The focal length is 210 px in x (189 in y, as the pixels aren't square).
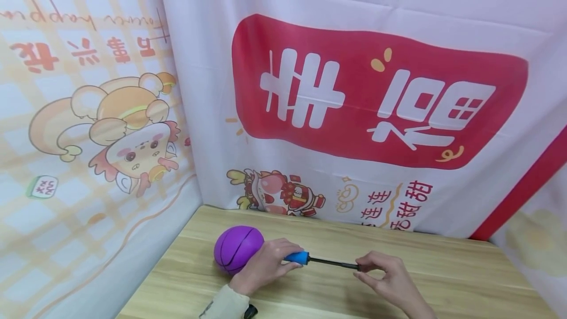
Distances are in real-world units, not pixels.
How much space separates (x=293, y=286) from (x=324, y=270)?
0.095 metres

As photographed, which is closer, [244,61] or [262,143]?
[244,61]

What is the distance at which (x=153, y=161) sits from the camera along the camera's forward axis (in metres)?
0.555

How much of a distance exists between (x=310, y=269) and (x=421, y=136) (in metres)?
0.480

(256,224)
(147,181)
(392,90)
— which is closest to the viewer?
(392,90)

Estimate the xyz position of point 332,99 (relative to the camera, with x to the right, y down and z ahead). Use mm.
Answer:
(106, -156, 501)

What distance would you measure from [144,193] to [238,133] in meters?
0.298

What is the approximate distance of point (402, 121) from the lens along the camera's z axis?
0.512 metres

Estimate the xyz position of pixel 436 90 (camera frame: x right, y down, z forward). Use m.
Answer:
(0.323, -0.166, 0.462)

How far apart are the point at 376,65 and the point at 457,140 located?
30.7 centimetres

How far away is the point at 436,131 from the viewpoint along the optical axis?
0.517 meters

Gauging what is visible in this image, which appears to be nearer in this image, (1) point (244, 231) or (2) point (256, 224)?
(1) point (244, 231)

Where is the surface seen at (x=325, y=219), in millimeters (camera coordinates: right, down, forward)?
(134, 241, 762)

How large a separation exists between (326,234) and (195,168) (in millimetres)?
489

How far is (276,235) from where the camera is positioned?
2.232 feet

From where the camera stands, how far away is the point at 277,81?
1.662 feet

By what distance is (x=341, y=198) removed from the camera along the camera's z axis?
2.205 feet

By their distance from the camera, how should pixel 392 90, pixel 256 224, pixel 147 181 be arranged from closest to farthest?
pixel 392 90 → pixel 147 181 → pixel 256 224

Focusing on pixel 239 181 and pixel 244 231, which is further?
pixel 239 181

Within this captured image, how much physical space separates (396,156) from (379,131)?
10.8cm

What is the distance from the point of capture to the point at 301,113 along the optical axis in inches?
20.83

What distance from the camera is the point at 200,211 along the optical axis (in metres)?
0.772

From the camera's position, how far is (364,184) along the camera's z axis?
0.634m
